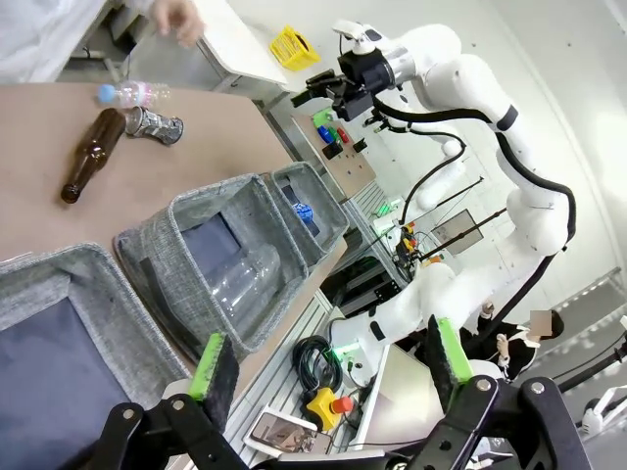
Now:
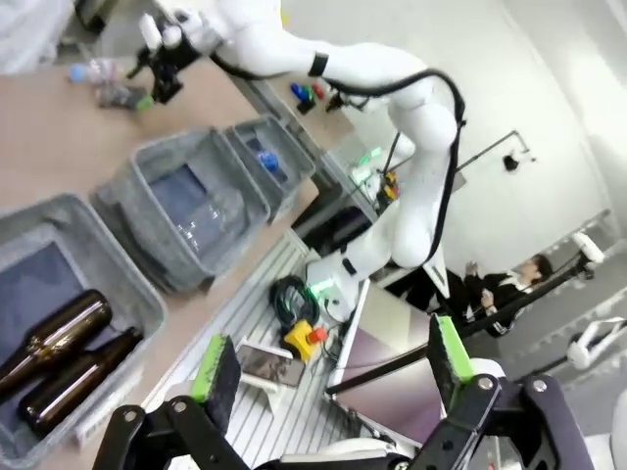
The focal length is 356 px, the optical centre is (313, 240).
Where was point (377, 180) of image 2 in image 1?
[398, 232]
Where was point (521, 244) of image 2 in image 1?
[531, 301]
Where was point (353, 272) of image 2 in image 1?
[381, 337]
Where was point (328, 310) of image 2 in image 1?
[351, 375]
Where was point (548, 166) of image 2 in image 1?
hidden
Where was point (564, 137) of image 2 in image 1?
[582, 195]
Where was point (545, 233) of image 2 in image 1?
[556, 290]
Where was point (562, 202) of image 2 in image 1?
[575, 260]
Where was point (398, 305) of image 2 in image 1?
[417, 366]
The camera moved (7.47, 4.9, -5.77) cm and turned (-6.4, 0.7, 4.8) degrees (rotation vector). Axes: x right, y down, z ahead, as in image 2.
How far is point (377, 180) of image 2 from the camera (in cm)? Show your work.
In image 1: (398, 232)
Lens distortion: small
Without the rotation = (398, 232) rotated by (6.4, -0.7, -4.8) degrees = (392, 185)
Shift in x = 392 − 377 = 15 px
Pixels from centre = 392 − 313 = 79 px
Depth = (focal length × move right − pixels from centre × move ahead) / shift = (356 × 7.47 − 79 × (-5.77)) / 15 = (2659.32 − (-455.83)) / 15 = 3115.15 / 15 = 207.7 cm
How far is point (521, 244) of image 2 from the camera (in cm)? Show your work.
In image 1: (531, 301)
Lens distortion: too large to triangulate
Depth by eye ≈ 354.6 cm
